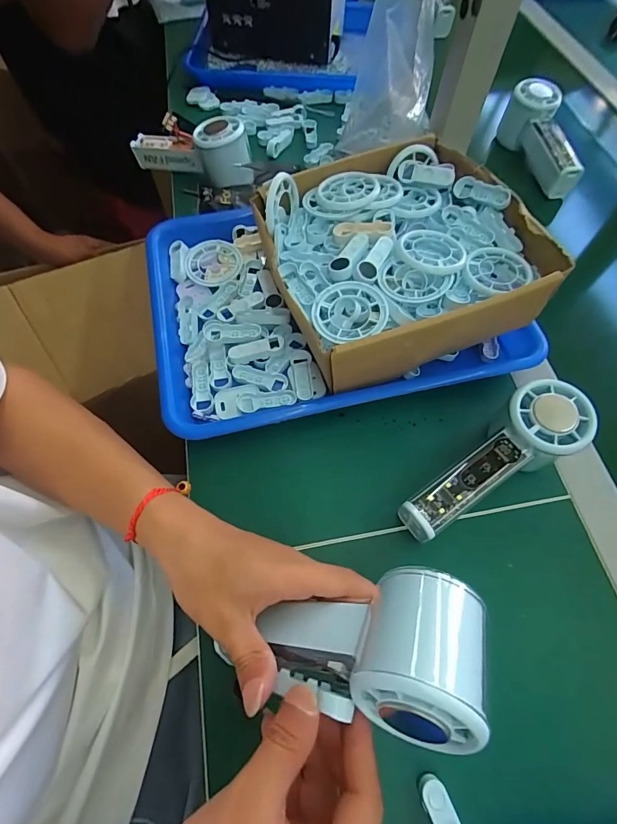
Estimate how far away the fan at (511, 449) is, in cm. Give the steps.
Opposite edges: (398, 513), (589, 399)
Physical span: about 16.7 cm
Apparent span = sqrt((589 - 398)^2 + (513 - 399)^2) = 222 px
Focal length: about 400 px
Depth = focal length * physical span / apparent span = 400 * 16.7 / 222 = 30.1 cm
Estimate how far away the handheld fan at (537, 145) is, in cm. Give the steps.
Opposite edges: (511, 96), (581, 175)
Physical span: about 12.8 cm
Apparent span = sqrt((581 - 511)^2 + (175 - 96)^2) = 106 px
Depth = focal length * physical span / apparent span = 400 * 12.8 / 106 = 48.3 cm
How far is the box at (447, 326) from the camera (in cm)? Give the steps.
Opposite edges: (284, 301), (524, 204)
Physical span: about 23.2 cm
Apparent span = sqrt((524 - 284)^2 + (301 - 204)^2) = 259 px
Depth = focal length * physical span / apparent span = 400 * 23.2 / 259 = 35.8 cm
